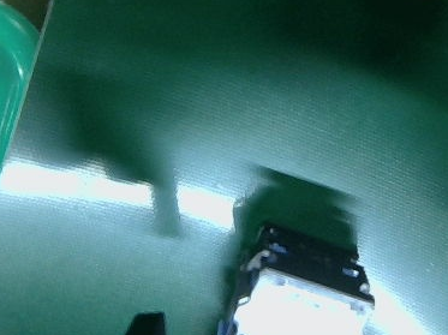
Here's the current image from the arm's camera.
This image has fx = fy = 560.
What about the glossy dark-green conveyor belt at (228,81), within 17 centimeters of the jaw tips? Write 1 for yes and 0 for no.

1

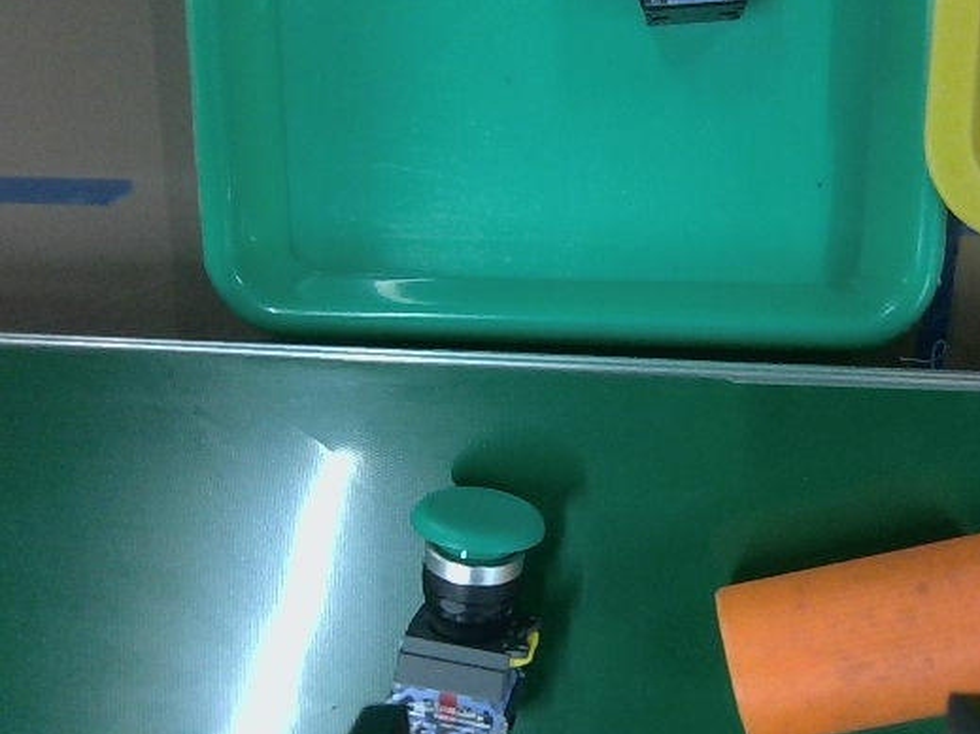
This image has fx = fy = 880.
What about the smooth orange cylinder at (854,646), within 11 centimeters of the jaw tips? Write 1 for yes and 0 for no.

1

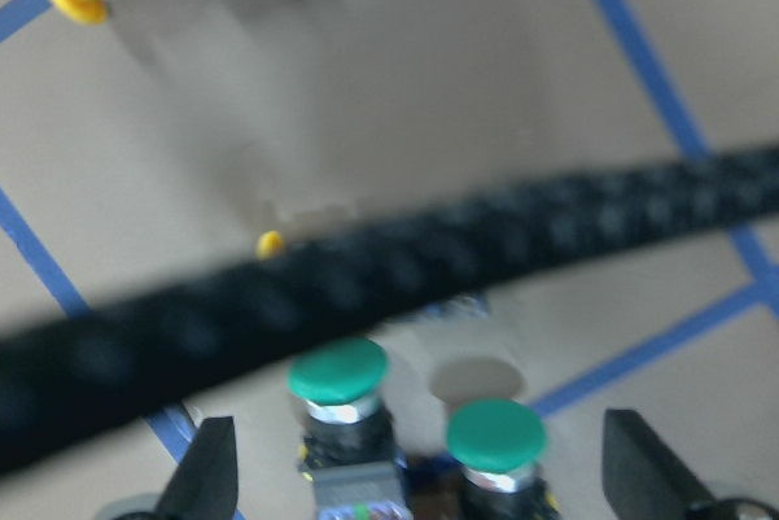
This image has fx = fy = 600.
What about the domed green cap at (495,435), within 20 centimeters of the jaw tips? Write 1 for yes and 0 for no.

1

